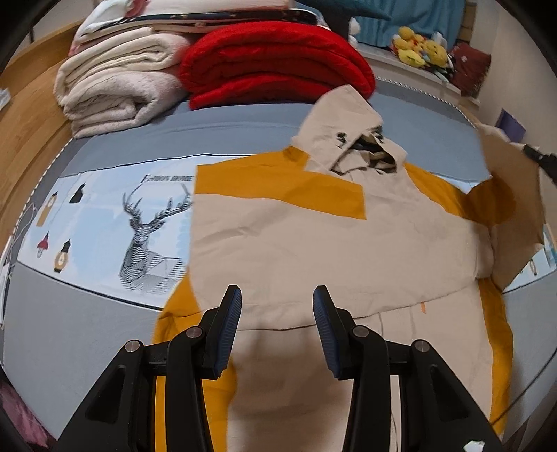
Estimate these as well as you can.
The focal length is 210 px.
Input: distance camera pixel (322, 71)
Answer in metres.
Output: About 0.443 m from the camera.
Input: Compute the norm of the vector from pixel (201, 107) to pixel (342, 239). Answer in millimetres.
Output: Around 553 mm, point to point.
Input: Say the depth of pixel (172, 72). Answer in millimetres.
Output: Somewhere near 458 mm.
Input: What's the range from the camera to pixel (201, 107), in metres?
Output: About 0.525 m.
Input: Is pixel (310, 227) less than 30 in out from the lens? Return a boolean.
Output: true
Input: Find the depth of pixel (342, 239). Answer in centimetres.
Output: 29.2 cm from the camera.
